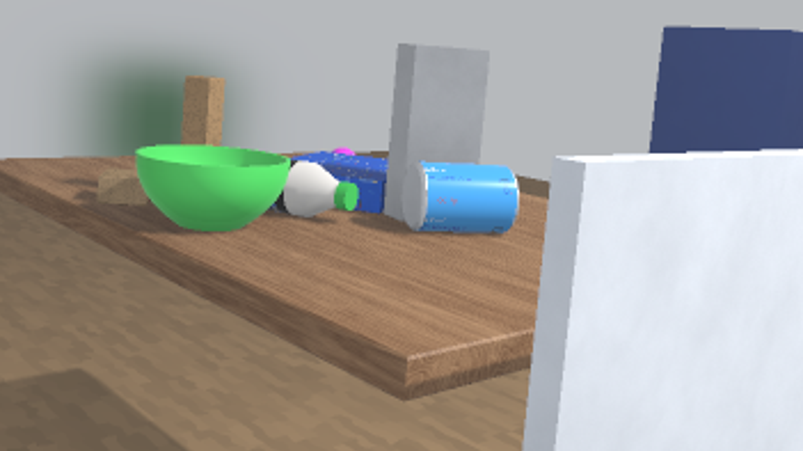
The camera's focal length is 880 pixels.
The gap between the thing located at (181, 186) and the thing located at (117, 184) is 3.5 centimetres.
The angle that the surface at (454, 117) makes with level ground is 90 degrees.
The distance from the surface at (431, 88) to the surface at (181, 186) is 31.8 centimetres.
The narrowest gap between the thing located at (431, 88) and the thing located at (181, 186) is 14.5 centimetres.
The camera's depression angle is 11 degrees.
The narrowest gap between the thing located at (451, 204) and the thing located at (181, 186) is 13.6 centimetres.
